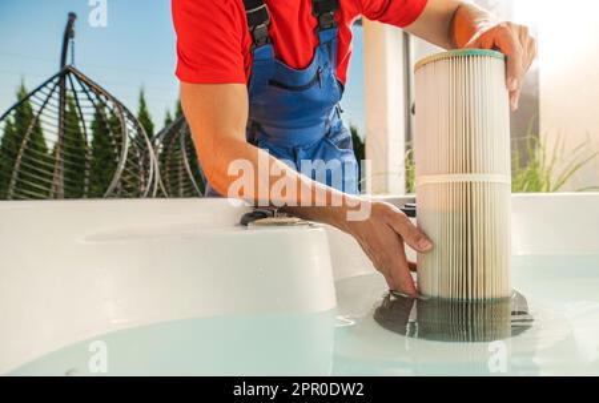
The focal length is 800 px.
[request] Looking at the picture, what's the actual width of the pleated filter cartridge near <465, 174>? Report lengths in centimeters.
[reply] 12.4 cm
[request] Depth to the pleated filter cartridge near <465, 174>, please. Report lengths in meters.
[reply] 1.060 m
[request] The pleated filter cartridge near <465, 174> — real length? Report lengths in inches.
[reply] 13.0 in
